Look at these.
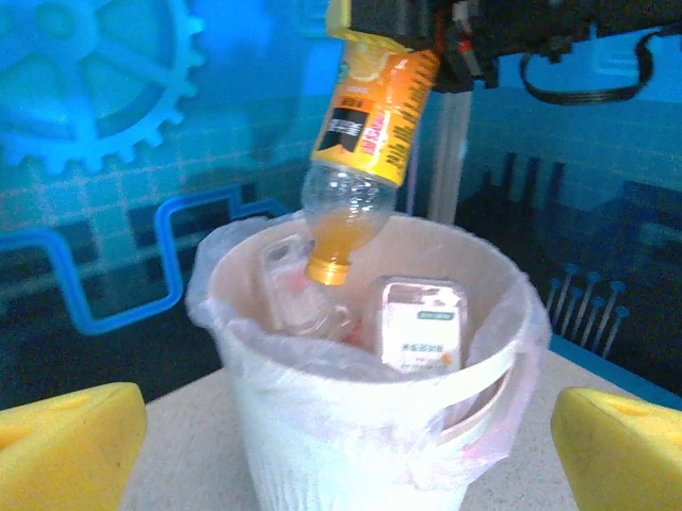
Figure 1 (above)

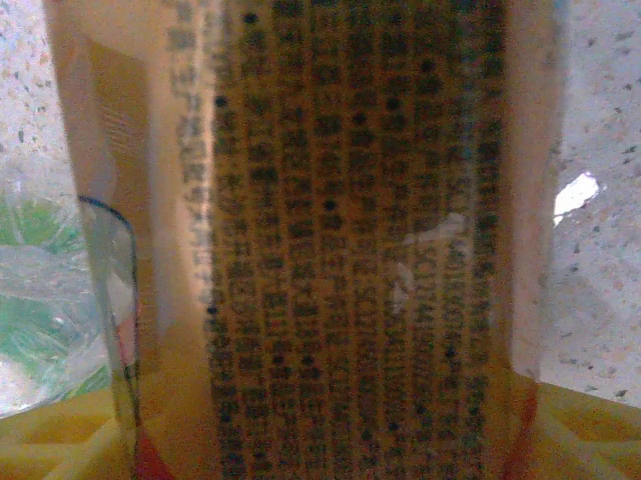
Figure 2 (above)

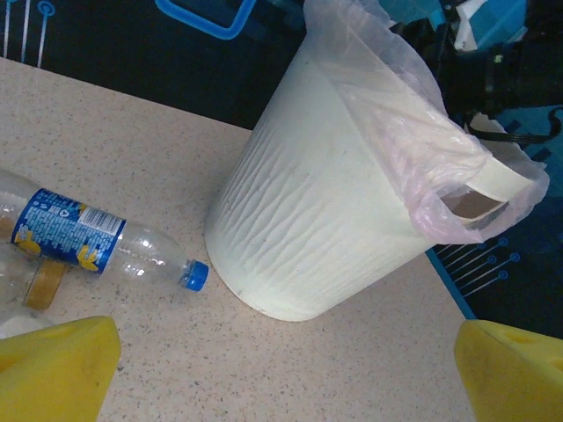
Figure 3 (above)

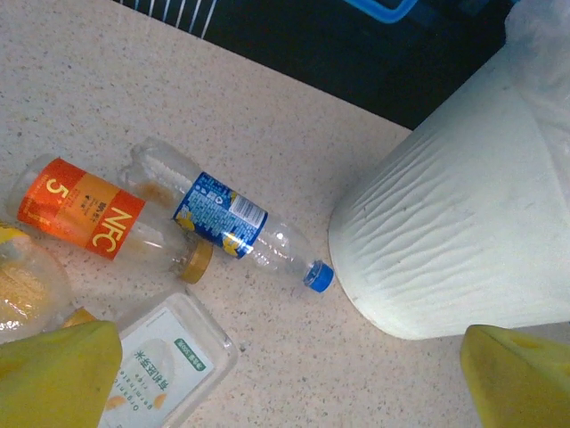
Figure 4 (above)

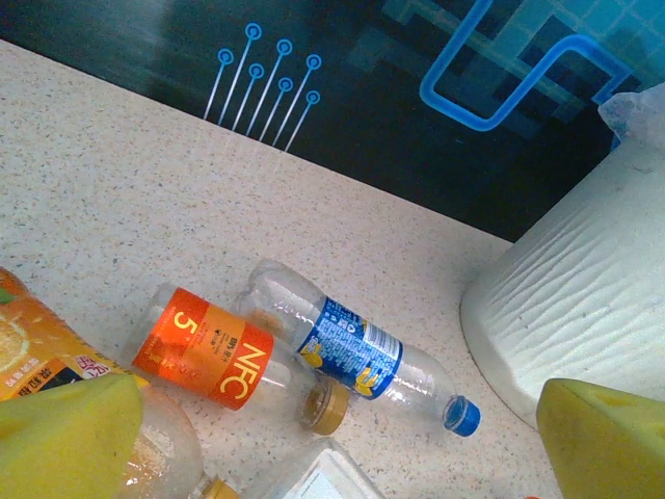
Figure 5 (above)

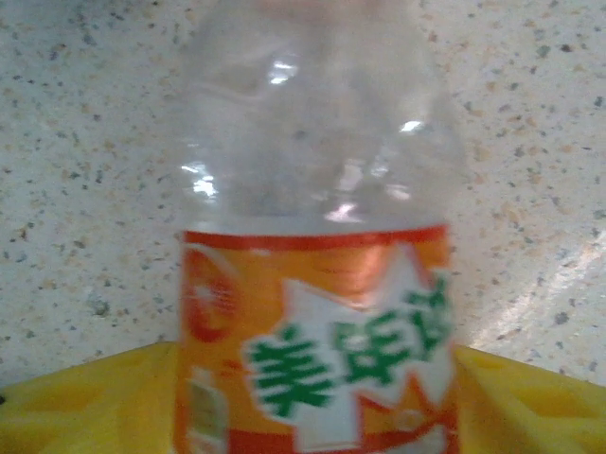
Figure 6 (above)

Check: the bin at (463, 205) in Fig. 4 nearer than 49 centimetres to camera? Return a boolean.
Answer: True
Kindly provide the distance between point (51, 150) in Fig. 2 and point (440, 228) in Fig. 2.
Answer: 11.6 centimetres.
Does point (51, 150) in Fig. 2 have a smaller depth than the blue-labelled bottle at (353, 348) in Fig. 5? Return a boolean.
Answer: True
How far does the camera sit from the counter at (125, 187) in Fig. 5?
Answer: 37.7 centimetres.
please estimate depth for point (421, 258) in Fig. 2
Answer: 5.6 centimetres.
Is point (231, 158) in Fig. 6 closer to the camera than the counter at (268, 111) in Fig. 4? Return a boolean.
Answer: True
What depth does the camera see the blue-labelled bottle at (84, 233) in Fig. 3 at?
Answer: 29.9 centimetres.
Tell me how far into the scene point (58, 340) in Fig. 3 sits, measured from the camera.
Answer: 7.6 centimetres.
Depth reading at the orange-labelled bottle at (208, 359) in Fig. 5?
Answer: 25.4 centimetres.
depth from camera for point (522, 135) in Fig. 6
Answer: 9.9 centimetres.
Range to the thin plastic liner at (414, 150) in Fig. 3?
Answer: 23.4 centimetres.
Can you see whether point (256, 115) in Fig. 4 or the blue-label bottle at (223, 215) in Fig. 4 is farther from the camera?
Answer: Point (256, 115) in Fig. 4.
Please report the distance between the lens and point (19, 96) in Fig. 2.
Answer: 11.1 centimetres.
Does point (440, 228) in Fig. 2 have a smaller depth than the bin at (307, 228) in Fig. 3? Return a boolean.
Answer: True
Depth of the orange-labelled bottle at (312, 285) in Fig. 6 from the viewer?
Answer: 7.0 centimetres.
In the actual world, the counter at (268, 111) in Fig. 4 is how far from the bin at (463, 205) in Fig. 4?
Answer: 31.7 centimetres.
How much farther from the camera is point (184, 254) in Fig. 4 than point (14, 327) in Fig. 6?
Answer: 19.1 centimetres.
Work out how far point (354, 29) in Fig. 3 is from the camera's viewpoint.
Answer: 24.2 centimetres.
